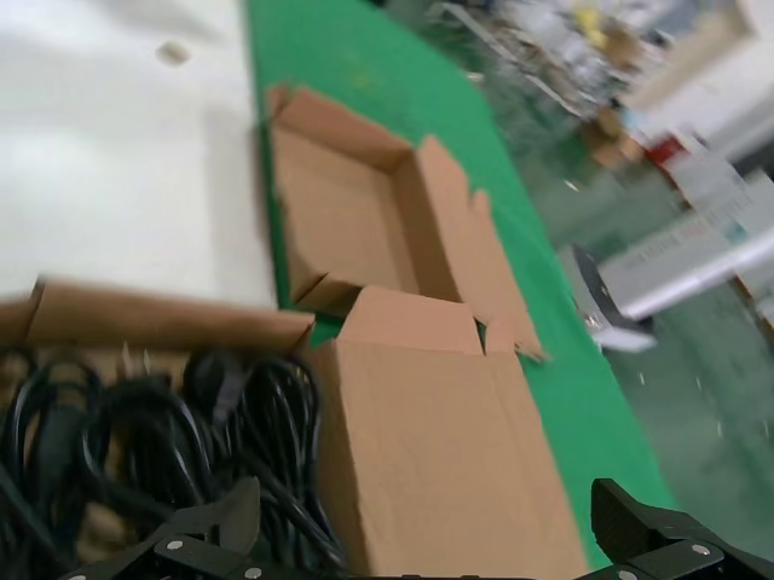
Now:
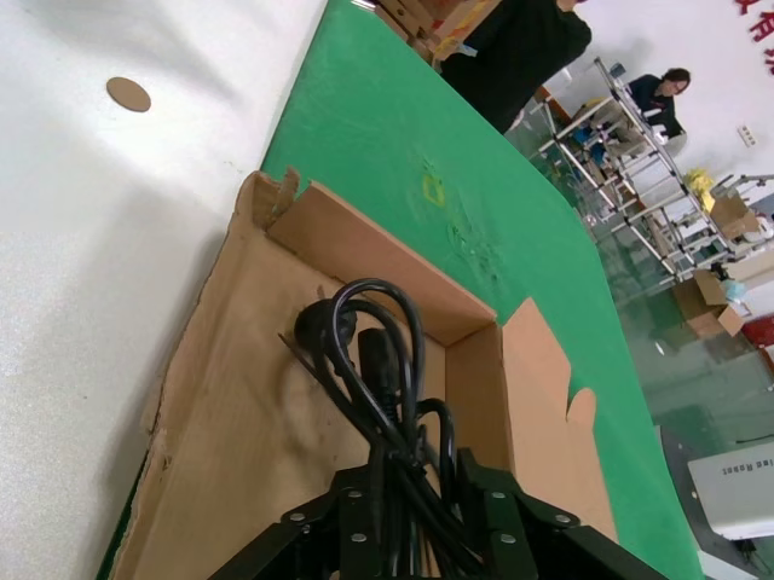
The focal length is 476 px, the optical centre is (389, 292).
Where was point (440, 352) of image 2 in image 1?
[386, 176]
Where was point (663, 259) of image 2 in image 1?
[564, 101]
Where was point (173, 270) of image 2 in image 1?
[241, 147]
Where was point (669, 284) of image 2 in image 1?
[576, 126]
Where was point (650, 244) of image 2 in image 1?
[549, 89]
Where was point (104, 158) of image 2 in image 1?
[183, 93]
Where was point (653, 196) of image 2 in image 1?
[548, 41]
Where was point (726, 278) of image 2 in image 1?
[622, 108]
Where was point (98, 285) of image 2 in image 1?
[216, 158]
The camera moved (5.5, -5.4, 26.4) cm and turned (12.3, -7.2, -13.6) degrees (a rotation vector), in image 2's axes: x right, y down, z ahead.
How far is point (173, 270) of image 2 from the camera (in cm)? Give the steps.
In image 1: (241, 147)
Lens distortion: small
With the camera's turn undone = (241, 147) rotated by (-12.3, 7.2, 13.6) degrees = (333, 233)
Parallax in x = 333 − 173 = 160 px
Pixels from centre = 333 − 389 = -56 px
Depth = (focal length × move right − pixels from centre × move ahead) ÷ parallax = (476 × 5.5 − (-56) × 26.4) ÷ 160 = (2618 − (-1478.4)) ÷ 160 = 4096.4 ÷ 160 = 25.6 cm
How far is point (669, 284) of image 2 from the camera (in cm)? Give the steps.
In image 1: (576, 126)
Lens distortion: small
With the camera's turn undone = (576, 126) rotated by (-12.3, 7.2, 13.6) degrees = (662, 282)
Parallax in x = 662 − 669 = -7 px, too small to triangulate
Depth ≈ 481.9 cm
